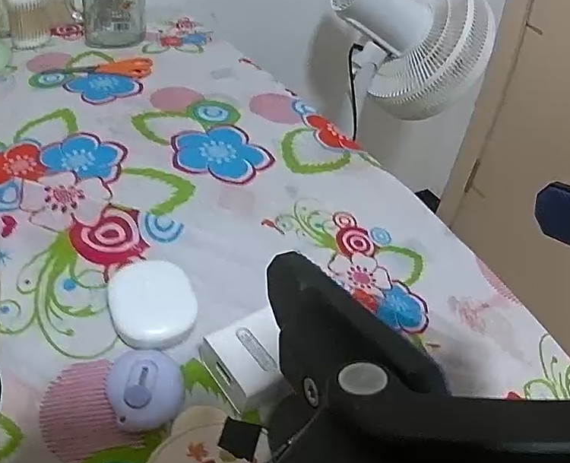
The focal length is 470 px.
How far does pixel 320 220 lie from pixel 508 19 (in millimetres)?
1066

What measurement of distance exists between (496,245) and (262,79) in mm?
1101

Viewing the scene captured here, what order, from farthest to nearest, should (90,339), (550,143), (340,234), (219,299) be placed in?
(550,143) > (340,234) > (219,299) > (90,339)

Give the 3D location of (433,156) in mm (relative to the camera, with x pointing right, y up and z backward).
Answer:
(460, 221, -1369)

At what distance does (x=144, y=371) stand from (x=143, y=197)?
0.477 feet

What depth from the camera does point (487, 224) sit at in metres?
1.34

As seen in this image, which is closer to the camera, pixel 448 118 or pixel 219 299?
pixel 219 299

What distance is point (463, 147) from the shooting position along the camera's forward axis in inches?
52.24

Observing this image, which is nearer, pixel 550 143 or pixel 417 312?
pixel 417 312

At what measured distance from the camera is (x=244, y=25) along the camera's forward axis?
0.76 m

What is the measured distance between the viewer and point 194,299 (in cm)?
24.3

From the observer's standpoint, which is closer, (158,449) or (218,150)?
(158,449)

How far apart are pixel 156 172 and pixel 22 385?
19.2 cm

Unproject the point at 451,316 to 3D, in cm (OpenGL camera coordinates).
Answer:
(10.8, -5.3, -28.3)

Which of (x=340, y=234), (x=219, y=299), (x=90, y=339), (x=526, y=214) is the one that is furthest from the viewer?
(x=526, y=214)

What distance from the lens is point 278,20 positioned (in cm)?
78.8

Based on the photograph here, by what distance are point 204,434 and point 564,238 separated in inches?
6.62

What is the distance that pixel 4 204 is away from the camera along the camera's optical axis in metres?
0.29

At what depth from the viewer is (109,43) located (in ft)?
1.68

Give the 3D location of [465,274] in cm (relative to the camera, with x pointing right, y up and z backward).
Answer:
(12.9, -3.0, -31.4)

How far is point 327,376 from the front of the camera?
2.92 inches

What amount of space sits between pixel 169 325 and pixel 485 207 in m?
1.29

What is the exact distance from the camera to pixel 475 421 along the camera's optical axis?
57 mm
